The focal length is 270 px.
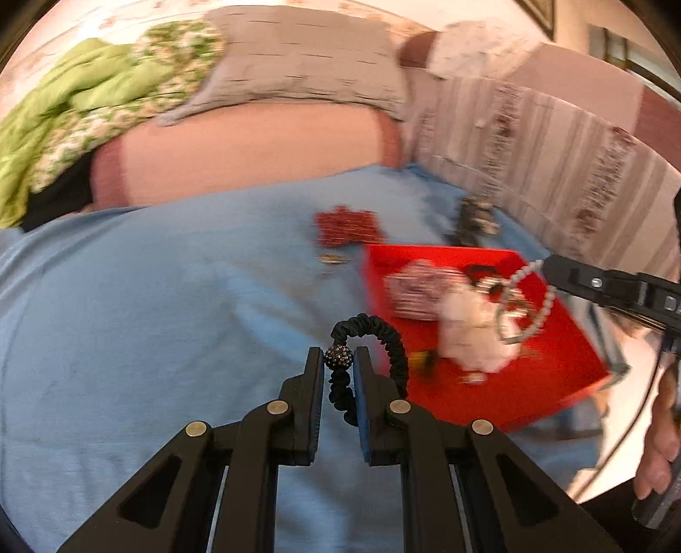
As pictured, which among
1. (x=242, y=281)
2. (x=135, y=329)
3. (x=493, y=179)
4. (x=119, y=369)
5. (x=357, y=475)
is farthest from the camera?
(x=493, y=179)

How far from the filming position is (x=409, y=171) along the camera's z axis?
0.696 meters

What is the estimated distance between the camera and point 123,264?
0.281 m

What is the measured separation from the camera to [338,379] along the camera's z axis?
114 mm

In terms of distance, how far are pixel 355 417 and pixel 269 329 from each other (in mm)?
150

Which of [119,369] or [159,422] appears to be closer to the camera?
[159,422]

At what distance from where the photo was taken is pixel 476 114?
1.633 ft

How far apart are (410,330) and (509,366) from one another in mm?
110

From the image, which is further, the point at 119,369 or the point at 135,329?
the point at 135,329

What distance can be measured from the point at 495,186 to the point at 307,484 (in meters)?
0.651

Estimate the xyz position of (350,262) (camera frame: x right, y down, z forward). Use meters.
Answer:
(0.013, -0.018, 0.342)

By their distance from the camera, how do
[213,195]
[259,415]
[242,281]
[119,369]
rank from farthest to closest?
[213,195]
[242,281]
[119,369]
[259,415]

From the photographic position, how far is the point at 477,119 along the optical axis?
1.641 ft

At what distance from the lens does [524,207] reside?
1.548 feet

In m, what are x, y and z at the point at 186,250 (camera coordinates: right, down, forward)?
(-0.208, -0.036, 0.319)

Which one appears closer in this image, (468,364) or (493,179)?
(468,364)

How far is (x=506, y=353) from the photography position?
7.93 inches

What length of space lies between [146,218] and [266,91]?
371mm

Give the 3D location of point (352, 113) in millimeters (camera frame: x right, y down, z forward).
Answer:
(31, -427, 604)

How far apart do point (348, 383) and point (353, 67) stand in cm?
73.9

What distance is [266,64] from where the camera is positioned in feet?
1.457

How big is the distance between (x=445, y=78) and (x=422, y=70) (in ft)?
0.459

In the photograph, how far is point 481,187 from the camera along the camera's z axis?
561 mm
